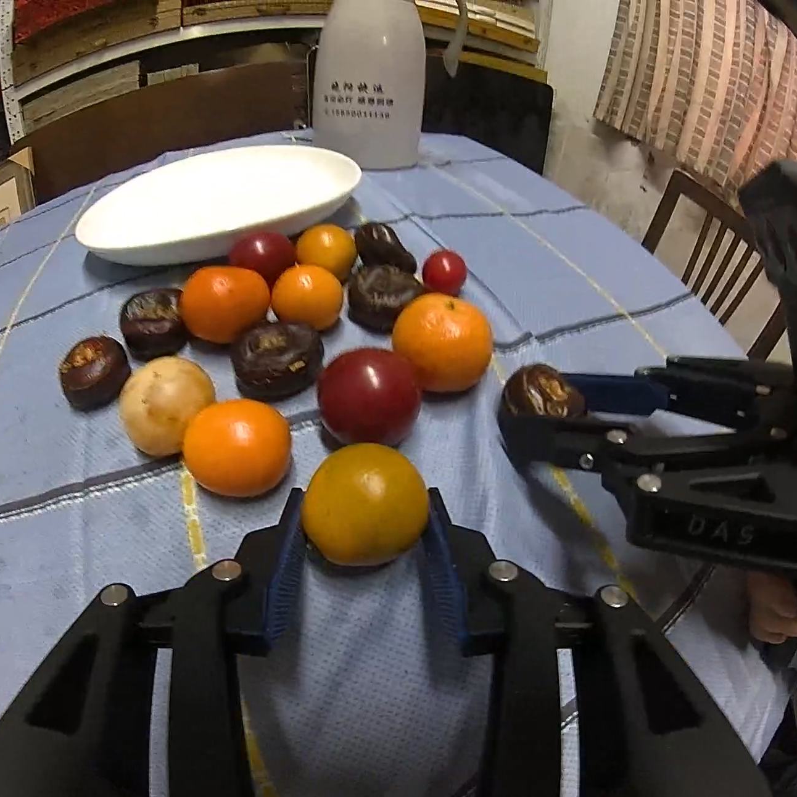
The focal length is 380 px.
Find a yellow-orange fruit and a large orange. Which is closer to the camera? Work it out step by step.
Yellow-orange fruit: pixel (364, 503), depth ≈ 9.8 cm
Large orange: pixel (443, 343), depth ≈ 15.3 cm
Comparison: 9.8 < 15.3
Closer to the camera: yellow-orange fruit
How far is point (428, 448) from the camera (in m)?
0.16
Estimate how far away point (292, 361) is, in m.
0.16
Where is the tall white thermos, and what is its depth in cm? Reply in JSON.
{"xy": [369, 84], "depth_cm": 30.9}
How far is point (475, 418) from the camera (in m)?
0.17
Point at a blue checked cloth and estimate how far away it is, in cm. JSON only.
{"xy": [61, 525], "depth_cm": 12.1}
